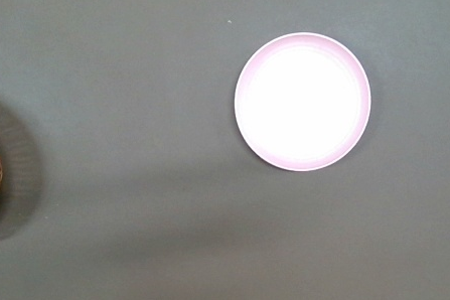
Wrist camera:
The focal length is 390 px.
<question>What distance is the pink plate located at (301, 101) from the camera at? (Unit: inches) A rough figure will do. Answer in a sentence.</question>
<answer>The photo places the pink plate located at (301, 101) at a depth of 23 in.</answer>
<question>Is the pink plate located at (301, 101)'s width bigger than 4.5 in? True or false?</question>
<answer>true</answer>
